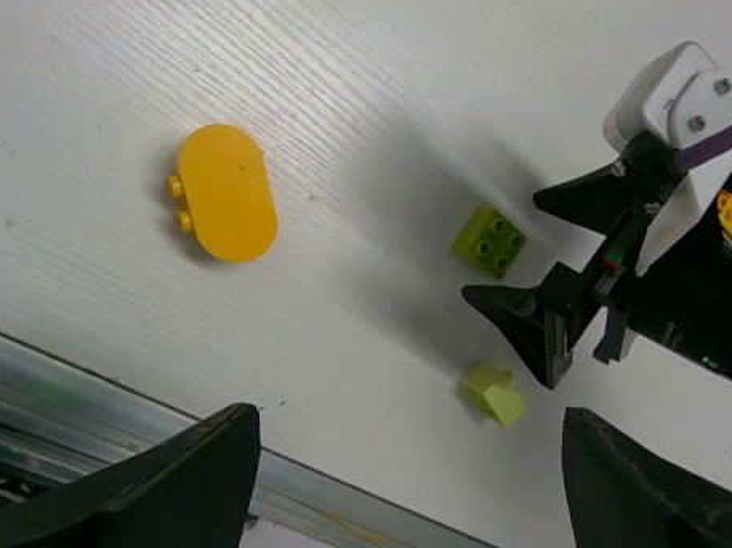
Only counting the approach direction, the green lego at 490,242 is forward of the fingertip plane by 203 mm.
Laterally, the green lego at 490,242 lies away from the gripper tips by 40 mm to the right.
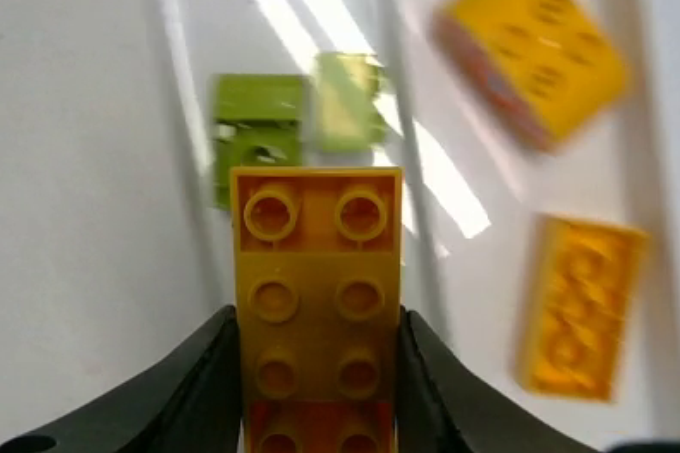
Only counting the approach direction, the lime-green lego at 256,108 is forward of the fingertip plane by 98 mm.
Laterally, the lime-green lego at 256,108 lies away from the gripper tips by 26 mm to the left.
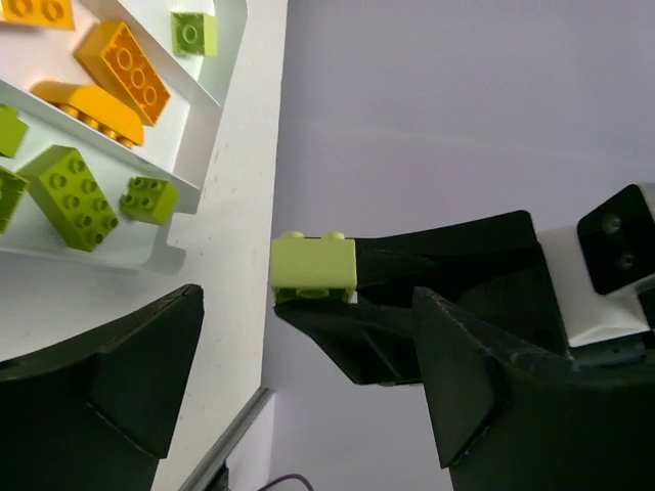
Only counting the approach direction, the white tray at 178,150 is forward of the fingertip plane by 221 mm.
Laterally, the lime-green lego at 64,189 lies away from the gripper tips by 152 mm to the left.
